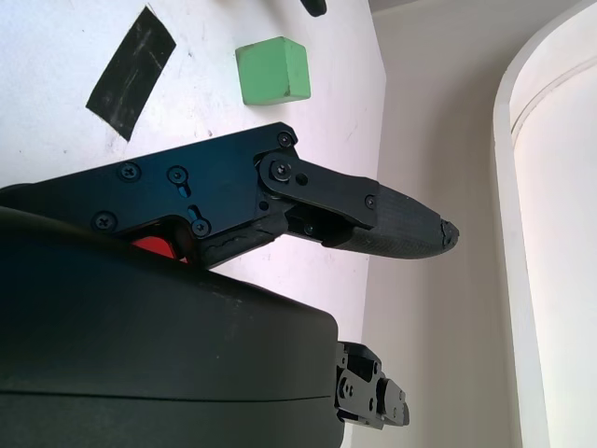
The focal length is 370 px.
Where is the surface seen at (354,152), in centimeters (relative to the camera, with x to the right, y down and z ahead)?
(8.5, -12.9, 65.5)

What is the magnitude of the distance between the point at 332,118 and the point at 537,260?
1.909ft

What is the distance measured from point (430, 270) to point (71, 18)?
2.786 ft

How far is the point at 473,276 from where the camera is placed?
2.768ft

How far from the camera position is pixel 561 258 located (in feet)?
2.582

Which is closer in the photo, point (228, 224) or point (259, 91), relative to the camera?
point (228, 224)

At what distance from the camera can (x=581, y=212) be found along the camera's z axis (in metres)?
0.814

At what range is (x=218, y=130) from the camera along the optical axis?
29.1cm

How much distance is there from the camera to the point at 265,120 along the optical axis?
36.0 cm

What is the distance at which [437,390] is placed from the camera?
76.2 centimetres

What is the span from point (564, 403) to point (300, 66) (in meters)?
0.764

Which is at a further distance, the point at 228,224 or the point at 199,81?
the point at 199,81

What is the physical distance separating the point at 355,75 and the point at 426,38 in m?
0.739

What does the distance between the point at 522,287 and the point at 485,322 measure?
0.746 ft

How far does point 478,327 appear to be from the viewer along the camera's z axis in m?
0.790

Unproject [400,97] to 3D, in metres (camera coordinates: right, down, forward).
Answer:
(0.300, -0.406, 1.166)

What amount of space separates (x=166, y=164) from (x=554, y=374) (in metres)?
0.857

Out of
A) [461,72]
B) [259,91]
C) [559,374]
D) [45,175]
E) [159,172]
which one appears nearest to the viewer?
[159,172]

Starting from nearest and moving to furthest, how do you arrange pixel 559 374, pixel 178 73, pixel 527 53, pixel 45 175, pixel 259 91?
1. pixel 45 175
2. pixel 178 73
3. pixel 259 91
4. pixel 559 374
5. pixel 527 53

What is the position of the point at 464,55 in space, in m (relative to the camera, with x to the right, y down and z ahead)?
(0.497, -0.534, 1.147)

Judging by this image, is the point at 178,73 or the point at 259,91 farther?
the point at 259,91

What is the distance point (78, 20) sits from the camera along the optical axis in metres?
0.185

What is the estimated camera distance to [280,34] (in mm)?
396
